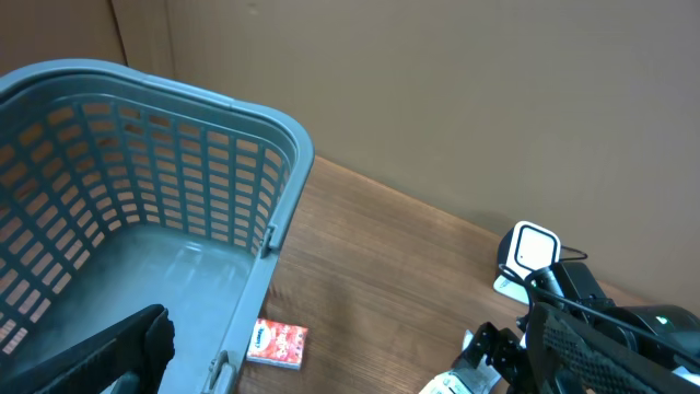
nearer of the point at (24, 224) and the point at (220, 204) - the point at (24, 224)
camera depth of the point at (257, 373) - 472 millimeters
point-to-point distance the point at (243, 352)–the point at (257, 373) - 277 millimeters
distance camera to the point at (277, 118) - 388 millimeters
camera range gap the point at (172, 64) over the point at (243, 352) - 526 millimeters
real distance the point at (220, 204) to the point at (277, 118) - 186 millimeters
